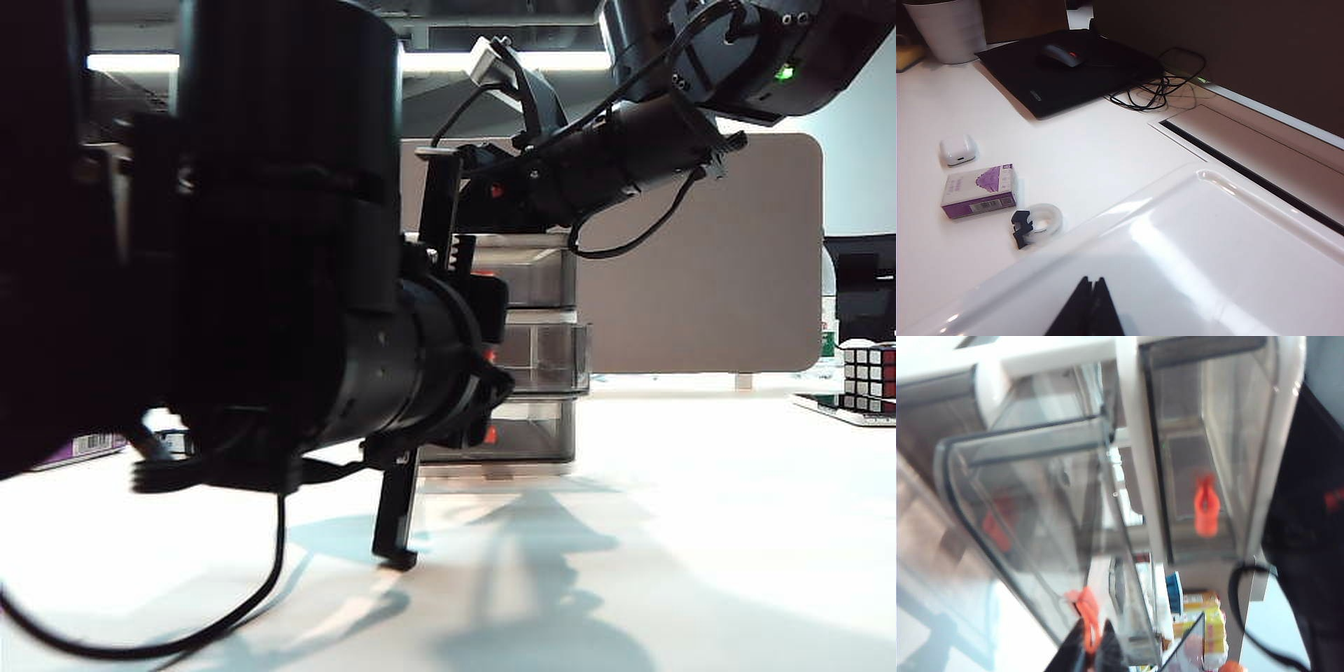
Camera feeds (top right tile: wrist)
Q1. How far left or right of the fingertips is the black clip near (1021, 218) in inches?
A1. 4.0 to the left

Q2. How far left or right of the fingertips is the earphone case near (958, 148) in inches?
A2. 8.8 to the left

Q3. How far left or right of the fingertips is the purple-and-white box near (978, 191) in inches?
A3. 6.1 to the left

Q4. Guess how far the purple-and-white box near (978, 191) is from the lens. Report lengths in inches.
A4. 13.9

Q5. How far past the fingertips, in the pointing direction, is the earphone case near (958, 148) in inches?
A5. 12.5

